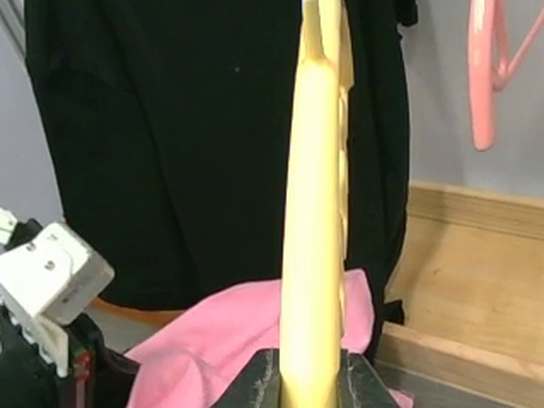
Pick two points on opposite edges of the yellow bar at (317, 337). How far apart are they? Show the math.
True size ≈ 1.1 cm
Edges: (280, 337), (339, 338)
Size in the image = √((339 − 280)² + (338 − 337)²) = 59 px
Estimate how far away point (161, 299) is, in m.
0.524
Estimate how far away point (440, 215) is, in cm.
81.9
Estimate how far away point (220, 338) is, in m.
0.523
